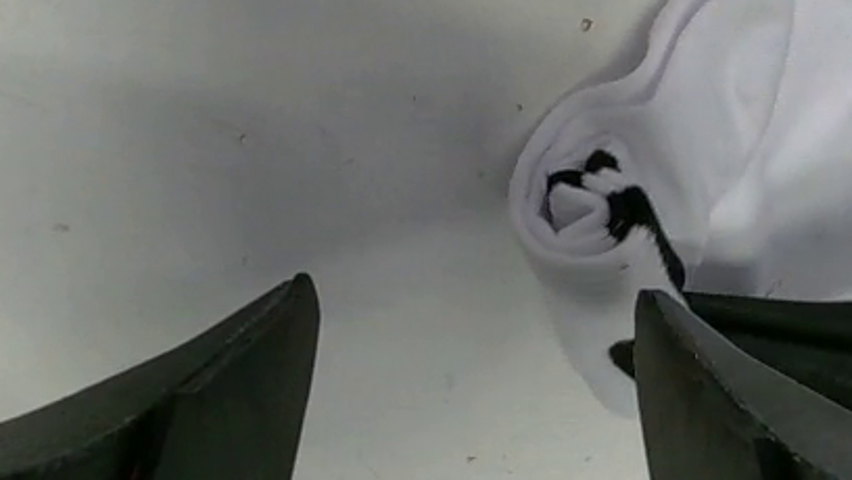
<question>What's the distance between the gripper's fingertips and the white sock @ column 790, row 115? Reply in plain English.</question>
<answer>The white sock lies roughly 0.119 metres from the fingertips.</answer>
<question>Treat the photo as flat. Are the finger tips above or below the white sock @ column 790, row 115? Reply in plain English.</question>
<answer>In the photo, the finger tips are below the white sock @ column 790, row 115.</answer>
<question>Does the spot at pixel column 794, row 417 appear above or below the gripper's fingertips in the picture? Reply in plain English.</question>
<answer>In the picture, the spot at pixel column 794, row 417 is below the gripper's fingertips.</answer>
